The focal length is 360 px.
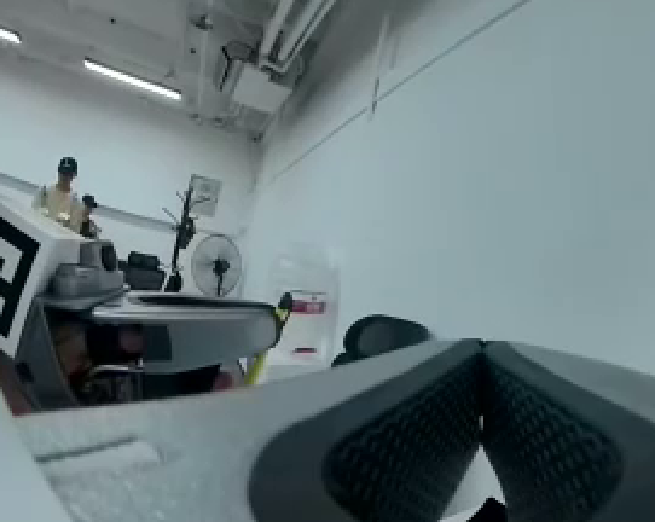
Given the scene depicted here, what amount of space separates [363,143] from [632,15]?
4.817ft

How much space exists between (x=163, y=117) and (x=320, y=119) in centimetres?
383.8

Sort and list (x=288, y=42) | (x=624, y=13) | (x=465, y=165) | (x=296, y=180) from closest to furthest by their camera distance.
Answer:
1. (x=624, y=13)
2. (x=465, y=165)
3. (x=288, y=42)
4. (x=296, y=180)

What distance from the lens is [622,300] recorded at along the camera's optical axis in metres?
0.520

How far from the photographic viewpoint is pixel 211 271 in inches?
208.40

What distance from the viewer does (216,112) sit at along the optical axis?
5.434m

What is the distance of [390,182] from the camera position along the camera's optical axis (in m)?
1.503

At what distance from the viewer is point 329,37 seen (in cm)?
321.7

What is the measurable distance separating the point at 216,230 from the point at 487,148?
18.256 ft

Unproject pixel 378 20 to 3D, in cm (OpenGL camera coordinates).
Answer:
(22.9, 156.7, -211.2)

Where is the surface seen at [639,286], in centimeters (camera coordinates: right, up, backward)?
(52.2, -7.6, -48.9)

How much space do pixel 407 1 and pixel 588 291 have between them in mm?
1919

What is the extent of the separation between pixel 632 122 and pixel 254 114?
539.2 cm

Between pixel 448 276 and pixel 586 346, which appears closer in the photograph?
pixel 586 346

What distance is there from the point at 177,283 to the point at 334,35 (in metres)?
2.743

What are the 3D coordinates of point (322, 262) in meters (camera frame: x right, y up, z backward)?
(-0.024, -0.006, -1.924)

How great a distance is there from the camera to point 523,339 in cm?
74.6

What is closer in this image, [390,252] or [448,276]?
[448,276]

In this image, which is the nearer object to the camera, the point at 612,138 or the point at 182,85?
the point at 612,138

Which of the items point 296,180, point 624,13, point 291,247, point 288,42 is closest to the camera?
point 624,13

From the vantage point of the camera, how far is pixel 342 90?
98.34 inches

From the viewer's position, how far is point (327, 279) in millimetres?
1887

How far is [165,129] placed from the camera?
5.642 meters
